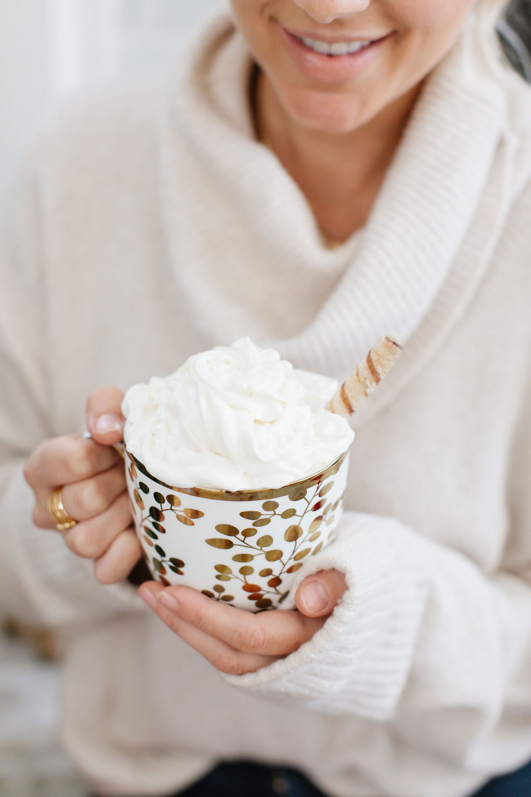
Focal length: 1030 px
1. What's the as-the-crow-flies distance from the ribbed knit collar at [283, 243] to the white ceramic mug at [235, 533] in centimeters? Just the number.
24.5
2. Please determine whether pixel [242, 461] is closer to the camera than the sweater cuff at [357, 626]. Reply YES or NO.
YES.
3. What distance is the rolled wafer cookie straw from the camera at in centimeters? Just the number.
45.5
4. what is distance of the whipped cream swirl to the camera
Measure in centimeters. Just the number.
44.2
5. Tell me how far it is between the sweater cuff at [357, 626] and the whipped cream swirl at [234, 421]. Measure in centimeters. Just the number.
13.8
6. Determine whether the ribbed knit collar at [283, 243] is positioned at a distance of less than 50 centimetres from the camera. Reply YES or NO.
NO.
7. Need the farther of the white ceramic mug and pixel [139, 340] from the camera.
pixel [139, 340]
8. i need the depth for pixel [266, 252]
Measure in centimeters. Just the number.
65.9
